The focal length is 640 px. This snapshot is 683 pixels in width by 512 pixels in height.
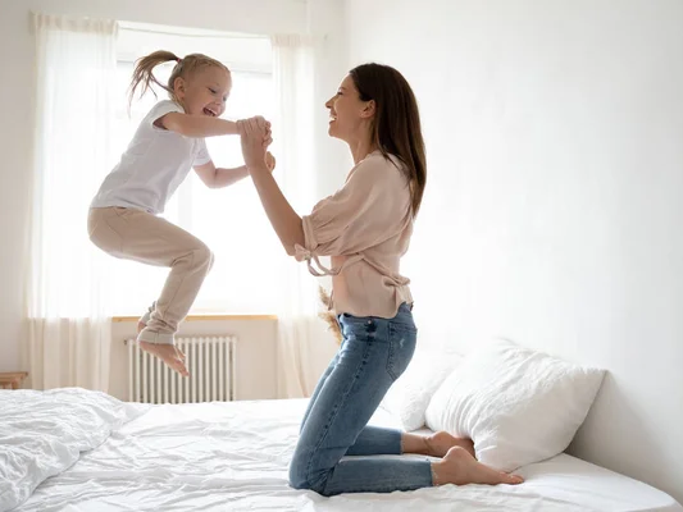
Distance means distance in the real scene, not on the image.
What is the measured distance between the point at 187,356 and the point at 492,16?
256cm

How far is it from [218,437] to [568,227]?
4.21 feet

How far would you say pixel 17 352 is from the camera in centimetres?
365

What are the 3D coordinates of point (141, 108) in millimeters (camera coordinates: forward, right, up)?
(4046, -1269, 939)

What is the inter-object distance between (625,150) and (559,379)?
649 millimetres

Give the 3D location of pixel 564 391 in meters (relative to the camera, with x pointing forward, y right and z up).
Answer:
(1.78, 0.62, -0.37)

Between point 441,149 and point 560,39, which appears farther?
point 441,149

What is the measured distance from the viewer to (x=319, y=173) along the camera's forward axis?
4.17 metres

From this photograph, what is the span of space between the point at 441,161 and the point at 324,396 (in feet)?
5.24

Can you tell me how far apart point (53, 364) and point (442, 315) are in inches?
87.8

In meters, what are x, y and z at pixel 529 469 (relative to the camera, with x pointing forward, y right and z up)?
(1.69, 0.49, -0.56)

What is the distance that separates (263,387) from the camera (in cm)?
403

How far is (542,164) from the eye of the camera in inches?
82.1

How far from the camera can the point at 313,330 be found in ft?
13.3

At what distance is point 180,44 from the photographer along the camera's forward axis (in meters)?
4.11

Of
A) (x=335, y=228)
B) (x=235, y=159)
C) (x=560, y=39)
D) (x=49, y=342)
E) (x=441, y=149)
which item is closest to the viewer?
(x=335, y=228)

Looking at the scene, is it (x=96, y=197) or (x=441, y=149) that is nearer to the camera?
(x=96, y=197)

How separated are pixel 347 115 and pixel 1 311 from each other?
282cm

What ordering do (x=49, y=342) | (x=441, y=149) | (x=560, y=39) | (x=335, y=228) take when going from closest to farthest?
1. (x=335, y=228)
2. (x=560, y=39)
3. (x=441, y=149)
4. (x=49, y=342)

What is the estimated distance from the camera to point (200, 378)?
12.7 feet

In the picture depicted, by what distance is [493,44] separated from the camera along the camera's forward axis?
2406 mm

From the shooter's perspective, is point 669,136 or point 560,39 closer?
point 669,136

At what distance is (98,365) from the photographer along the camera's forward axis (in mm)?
3617
